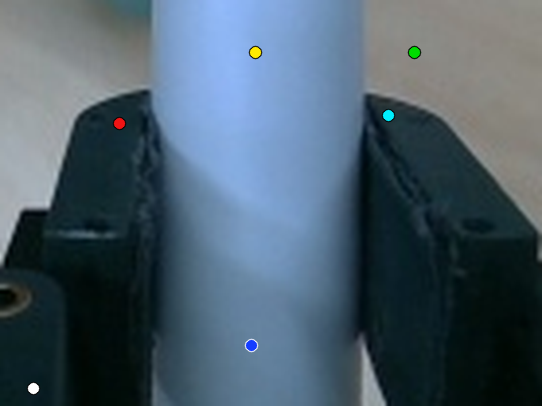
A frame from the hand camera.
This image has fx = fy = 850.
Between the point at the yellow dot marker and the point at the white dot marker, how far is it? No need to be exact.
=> 44 millimetres.
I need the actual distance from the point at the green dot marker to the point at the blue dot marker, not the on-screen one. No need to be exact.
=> 189 millimetres.
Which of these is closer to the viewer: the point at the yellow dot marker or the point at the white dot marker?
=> The point at the white dot marker.
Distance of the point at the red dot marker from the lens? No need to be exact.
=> 95 millimetres.
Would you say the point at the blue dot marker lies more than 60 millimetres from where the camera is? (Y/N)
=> Y.
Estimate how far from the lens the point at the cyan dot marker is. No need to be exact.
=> 100 millimetres.
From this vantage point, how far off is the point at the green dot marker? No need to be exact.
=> 265 millimetres.
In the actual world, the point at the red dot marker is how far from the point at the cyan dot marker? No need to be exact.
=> 31 millimetres.
